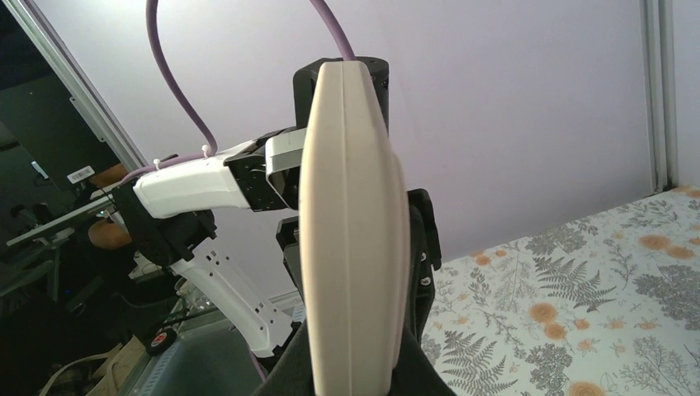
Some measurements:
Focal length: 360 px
What is the distance between the camera and point [19, 135] (cm)?
Answer: 76.8 cm
Need depth of point [249, 60] from the camera. Measure in cm.
Answer: 66.9 cm
what is distance of point [154, 370] to the camera
Measure in cm.
Answer: 85.2 cm
Checking: how far is point [617, 179] from my camera right now (cm)?
Answer: 74.8 cm
quick q: point [279, 367] farther from cam than point [101, 21]?
Answer: No
Can you measure point [249, 60] to point [101, 21] (cm)?
Answer: 27.8 cm
What's the as-the-crow-flies distance from point [297, 368] to point [19, 135] (cm)?
Answer: 102.1 cm
